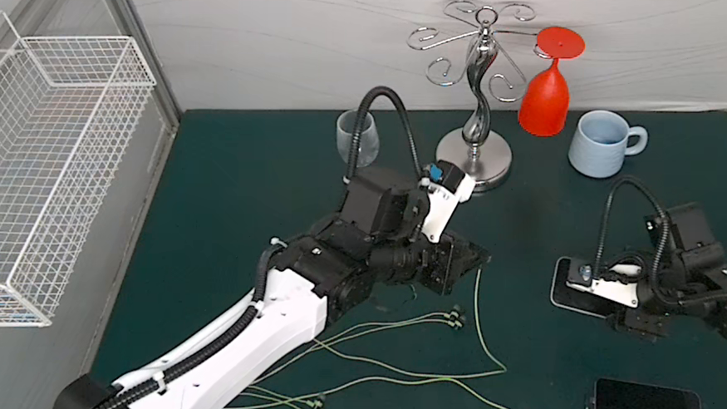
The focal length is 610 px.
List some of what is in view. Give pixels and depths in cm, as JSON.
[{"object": "red plastic goblet", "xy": [543, 110], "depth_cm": 99.8}]
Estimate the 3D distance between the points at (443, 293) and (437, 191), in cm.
11.7
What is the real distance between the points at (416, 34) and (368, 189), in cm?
42.4
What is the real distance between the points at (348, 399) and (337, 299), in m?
0.365
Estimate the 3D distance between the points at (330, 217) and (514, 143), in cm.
59.3
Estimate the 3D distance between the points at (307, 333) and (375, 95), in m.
0.249
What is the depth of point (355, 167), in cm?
62.2
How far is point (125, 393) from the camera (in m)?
0.437
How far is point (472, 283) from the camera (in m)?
0.781
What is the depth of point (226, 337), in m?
0.493
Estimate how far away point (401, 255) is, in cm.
67.3
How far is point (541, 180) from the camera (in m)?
1.147
